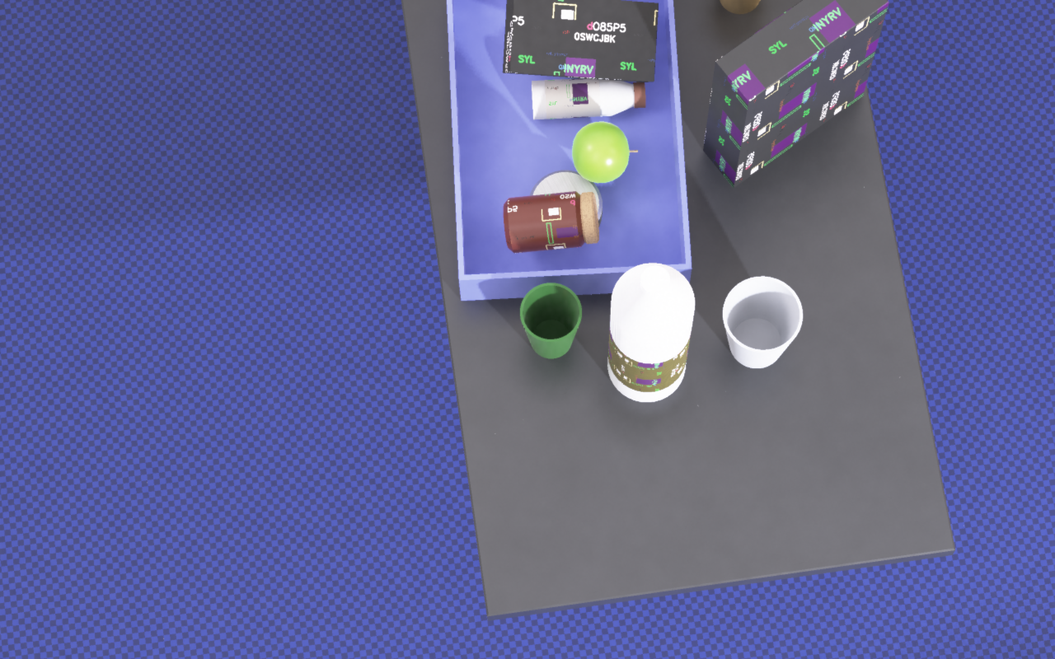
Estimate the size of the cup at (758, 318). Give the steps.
Actual span ≈ 9.6 cm
Edges: (732, 352), (786, 285)
Span in pixels = sqrt((786 - 732)^2 + (352 - 285)^2) = 86 px
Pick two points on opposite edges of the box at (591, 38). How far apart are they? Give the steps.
Actual span ≈ 17.6 cm
Edges: (504, 33), (655, 42)
Span in pixels = sqrt((655 - 504)^2 + (42 - 33)^2) = 151 px
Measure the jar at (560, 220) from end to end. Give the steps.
Actual span ≈ 10.4 cm
Edges: (504, 226), (597, 217)
Span in pixels = sqrt((597 - 504)^2 + (226 - 217)^2) = 93 px
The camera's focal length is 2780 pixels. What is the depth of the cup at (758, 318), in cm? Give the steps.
Distance from the camera = focal length * actual span / span in pixels = 2780 * 9.6 / 86 = 310.3 cm
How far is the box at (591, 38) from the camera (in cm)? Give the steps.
Distance from the camera = focal length * actual span / span in pixels = 2780 * 17.6 / 151 = 324.0 cm
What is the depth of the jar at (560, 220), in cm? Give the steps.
Distance from the camera = focal length * actual span / span in pixels = 2780 * 10.4 / 93 = 310.9 cm
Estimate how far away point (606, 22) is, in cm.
316.2
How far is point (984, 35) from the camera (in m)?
3.914
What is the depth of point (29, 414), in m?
3.767
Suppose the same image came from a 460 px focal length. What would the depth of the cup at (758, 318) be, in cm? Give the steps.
Distance from the camera = focal length * actual span / span in pixels = 460 * 9.6 / 86 = 51.3 cm
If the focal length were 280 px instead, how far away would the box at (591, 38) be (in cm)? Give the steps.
Distance from the camera = focal length * actual span / span in pixels = 280 * 17.6 / 151 = 32.6 cm
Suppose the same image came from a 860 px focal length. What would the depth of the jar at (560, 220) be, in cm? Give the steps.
Distance from the camera = focal length * actual span / span in pixels = 860 * 10.4 / 93 = 96.2 cm
